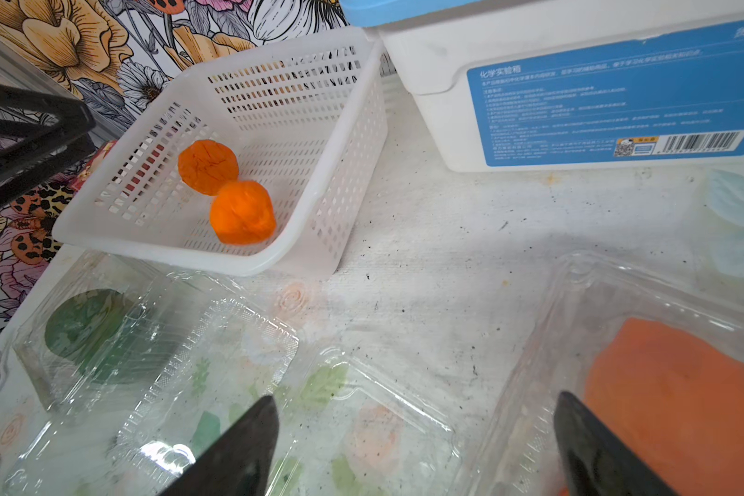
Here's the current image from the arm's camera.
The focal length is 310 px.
how much sideways and how much vertical for the gripper to target the container at <588, 51>
(in millimetres) 104 millimeters right, 92 millimeters up
Robot, is the white perforated basket at <286, 100> under 1100 millimeters from your finger tips? yes
State whether the orange at <243, 221> appears left or right of the gripper. left
What's the forward offset of the container at <588, 51> from the fingertips along the tool axis? (in millimetres) about 153 millimeters
If we only count the gripper's forward direction, how far is the orange at <243, 221> from the fingertips? (in millimetres) about 229 millimeters
